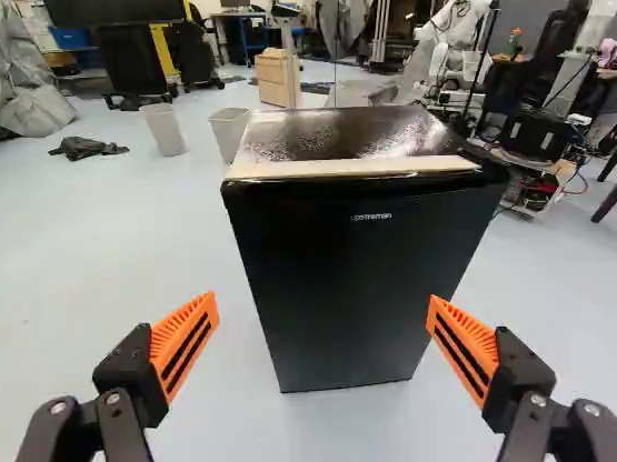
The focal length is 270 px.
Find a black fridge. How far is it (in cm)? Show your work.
Location: (348, 264)
Endpoints: (240, 255), (484, 234)
Apparent span = sqrt((484 - 240)^2 + (255 - 234)^2) = 245 px
Actual span ≈ 46.2 cm
Depth = focal length * actual span / apparent span = 270 * 46.2 / 245 = 50.9 cm
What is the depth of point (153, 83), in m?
3.685
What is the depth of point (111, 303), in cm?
121.4
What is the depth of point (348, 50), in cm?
696.0
